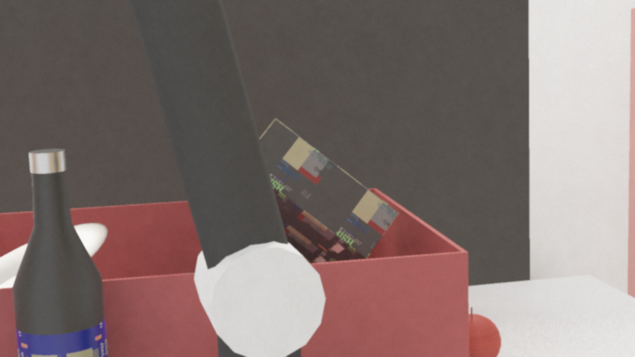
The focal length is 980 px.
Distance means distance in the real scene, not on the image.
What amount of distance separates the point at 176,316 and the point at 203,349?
4.2 cm

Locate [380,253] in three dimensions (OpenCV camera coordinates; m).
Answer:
(0.086, 0.103, 1.339)

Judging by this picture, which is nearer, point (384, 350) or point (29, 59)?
point (384, 350)

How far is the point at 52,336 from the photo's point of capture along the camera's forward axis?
822 millimetres

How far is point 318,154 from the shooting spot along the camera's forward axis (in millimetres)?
1056

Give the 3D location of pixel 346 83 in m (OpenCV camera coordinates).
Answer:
(0.048, -0.160, 1.646)

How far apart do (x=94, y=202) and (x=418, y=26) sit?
61.4 cm

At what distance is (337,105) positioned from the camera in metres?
1.65

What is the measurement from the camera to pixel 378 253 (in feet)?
4.42

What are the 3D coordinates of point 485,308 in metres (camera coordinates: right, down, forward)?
(0.234, 0.181, 1.359)

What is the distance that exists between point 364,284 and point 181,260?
43.3 cm

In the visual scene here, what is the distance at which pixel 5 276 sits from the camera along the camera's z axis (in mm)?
1084

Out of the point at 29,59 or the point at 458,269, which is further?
the point at 29,59

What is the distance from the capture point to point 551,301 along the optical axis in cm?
138.1

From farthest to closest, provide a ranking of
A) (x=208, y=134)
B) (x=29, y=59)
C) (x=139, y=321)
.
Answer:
(x=29, y=59) > (x=139, y=321) > (x=208, y=134)

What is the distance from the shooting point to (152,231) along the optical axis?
1.31 meters

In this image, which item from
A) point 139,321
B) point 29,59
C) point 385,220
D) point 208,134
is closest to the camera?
point 208,134

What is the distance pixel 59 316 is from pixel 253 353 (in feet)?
0.60

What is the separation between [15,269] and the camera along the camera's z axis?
109.0 centimetres

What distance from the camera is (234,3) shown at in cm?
158.9

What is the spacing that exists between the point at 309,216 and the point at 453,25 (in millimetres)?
737

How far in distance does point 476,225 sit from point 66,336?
103.3 cm
